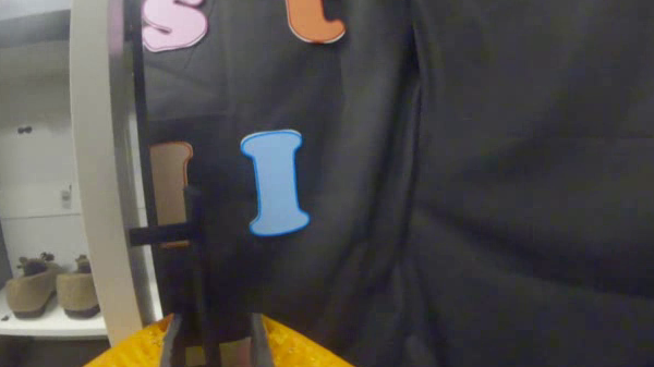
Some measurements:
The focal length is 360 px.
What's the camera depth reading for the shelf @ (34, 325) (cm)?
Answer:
34.4cm
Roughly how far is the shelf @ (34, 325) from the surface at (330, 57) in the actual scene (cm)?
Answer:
90.6cm
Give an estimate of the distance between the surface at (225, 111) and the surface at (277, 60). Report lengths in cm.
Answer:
19.7cm
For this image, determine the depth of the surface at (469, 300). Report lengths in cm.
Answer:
76.2cm
